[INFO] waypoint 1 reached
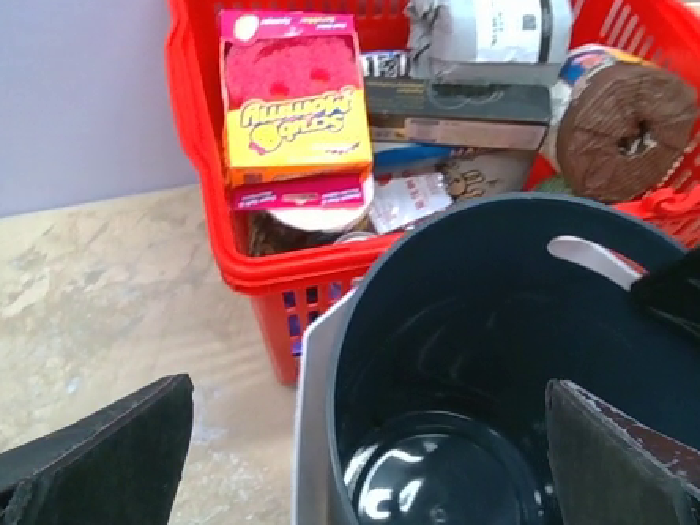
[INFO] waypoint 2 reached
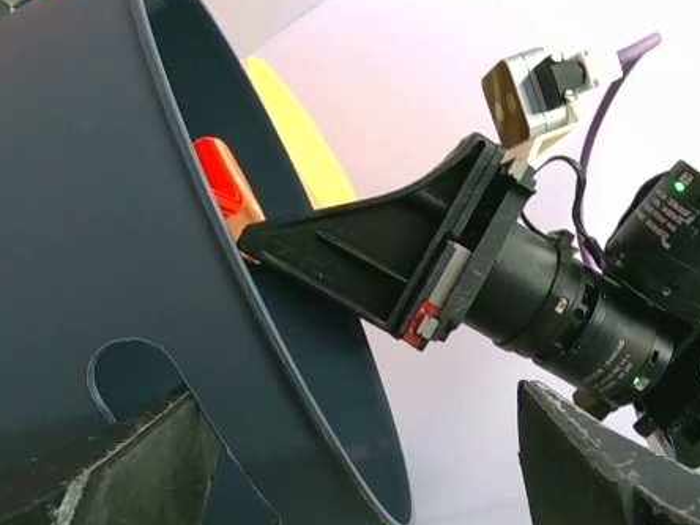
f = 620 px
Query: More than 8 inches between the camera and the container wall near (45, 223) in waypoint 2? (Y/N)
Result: N
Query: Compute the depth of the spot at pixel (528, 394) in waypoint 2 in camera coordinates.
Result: about 5.2 inches
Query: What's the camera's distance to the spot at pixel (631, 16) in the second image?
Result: about 31.0 inches
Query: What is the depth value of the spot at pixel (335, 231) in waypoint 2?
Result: about 11.2 inches
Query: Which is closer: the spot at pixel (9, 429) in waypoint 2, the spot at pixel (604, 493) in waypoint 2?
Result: the spot at pixel (604, 493) in waypoint 2
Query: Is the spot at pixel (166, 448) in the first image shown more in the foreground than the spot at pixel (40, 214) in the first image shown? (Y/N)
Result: Y
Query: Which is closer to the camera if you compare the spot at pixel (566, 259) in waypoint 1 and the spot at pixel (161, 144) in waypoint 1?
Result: the spot at pixel (566, 259) in waypoint 1
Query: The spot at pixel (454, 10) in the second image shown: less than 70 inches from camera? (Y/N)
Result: Y
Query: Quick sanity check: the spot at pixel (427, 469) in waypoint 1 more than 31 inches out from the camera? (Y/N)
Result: N
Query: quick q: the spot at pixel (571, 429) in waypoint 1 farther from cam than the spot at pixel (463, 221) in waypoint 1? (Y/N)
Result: N
